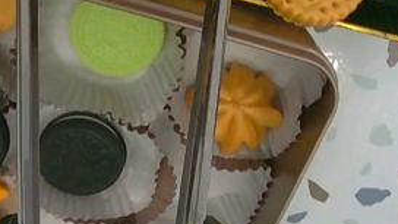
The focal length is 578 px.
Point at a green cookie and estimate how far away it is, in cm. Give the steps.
Location: (116, 38)
Edge pixels: (69, 31), (156, 55)
Apparent span = √((156 - 69)² + (55 - 31)²) = 90 px
True span ≈ 4.1 cm
Depth = focal length · true span / apparent span = 578 · 4.1 / 90 = 26.3 cm
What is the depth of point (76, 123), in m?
0.28
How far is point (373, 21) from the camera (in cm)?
24.8
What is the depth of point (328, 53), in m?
0.28
